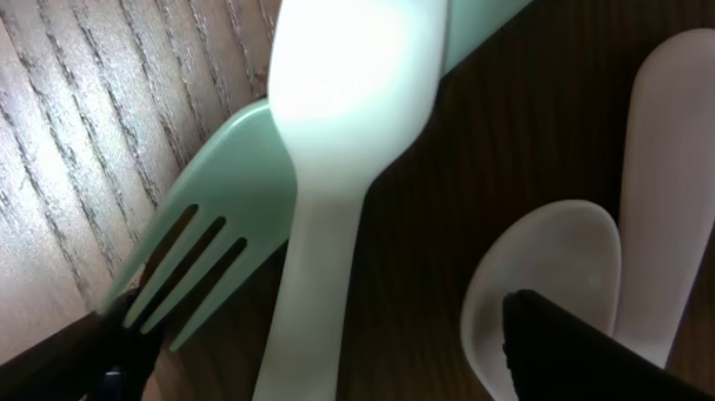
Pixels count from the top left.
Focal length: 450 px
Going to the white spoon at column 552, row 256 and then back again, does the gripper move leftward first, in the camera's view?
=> no
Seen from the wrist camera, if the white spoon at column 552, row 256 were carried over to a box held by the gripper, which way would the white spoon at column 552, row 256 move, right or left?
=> left
